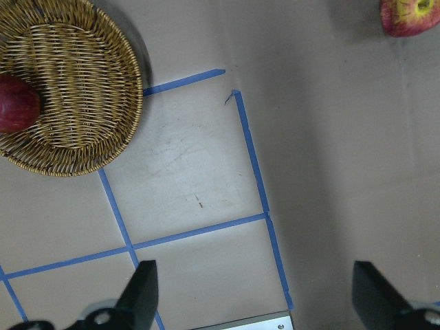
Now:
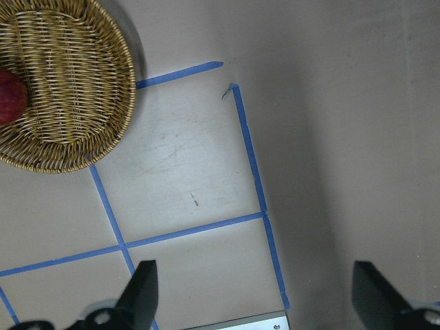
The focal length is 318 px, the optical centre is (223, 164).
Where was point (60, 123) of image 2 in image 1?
[70, 129]
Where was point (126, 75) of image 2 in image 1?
[134, 83]
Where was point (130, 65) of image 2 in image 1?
[137, 74]
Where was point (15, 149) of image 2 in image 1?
[28, 154]
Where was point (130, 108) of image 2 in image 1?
[137, 114]
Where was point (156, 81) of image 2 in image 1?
[162, 88]
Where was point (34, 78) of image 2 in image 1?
[46, 87]
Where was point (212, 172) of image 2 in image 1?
[215, 174]
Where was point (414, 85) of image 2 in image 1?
[409, 89]
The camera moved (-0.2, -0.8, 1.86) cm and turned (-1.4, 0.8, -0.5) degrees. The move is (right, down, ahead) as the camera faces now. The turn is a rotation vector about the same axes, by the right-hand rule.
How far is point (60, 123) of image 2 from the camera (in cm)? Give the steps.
Same point in image 1: (70, 129)
Lens distortion: small
With the camera's turn undone = (70, 129) rotated by (1.4, -0.8, 0.5) degrees = (64, 119)
Shift in x = 64 − 60 = 4 px, too small to triangulate
Depth ≈ 45.1 cm
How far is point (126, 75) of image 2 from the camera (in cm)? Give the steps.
Same point in image 1: (134, 83)
Lens distortion: small
With the camera's turn undone = (134, 83) rotated by (1.4, -0.8, 0.5) degrees = (129, 74)
Shift in x = 129 − 126 = 3 px, too small to triangulate
Depth ≈ 41.7 cm
